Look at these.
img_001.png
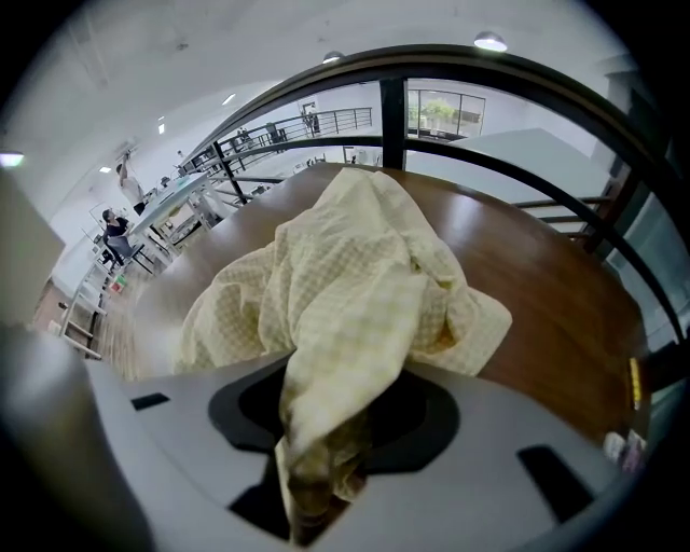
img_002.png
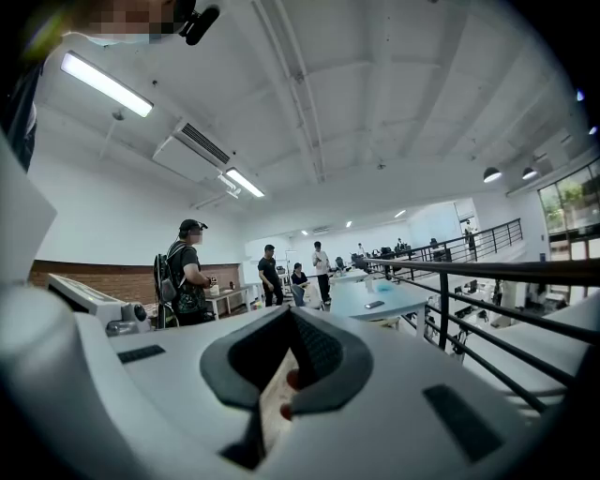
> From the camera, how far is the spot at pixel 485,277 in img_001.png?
14.2 cm.
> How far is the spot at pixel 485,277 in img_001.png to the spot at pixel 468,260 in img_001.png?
2.8 cm.
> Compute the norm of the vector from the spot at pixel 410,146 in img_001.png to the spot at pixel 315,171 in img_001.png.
25.2 cm.
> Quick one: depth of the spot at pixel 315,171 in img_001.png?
39.0 cm.
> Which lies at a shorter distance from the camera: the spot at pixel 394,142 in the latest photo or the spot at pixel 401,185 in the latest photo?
The spot at pixel 394,142 in the latest photo.
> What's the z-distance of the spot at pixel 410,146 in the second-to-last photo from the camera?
32.1 cm.
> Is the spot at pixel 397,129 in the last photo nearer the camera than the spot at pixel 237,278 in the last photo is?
Yep.
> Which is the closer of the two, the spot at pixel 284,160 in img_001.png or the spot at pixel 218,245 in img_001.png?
The spot at pixel 218,245 in img_001.png.
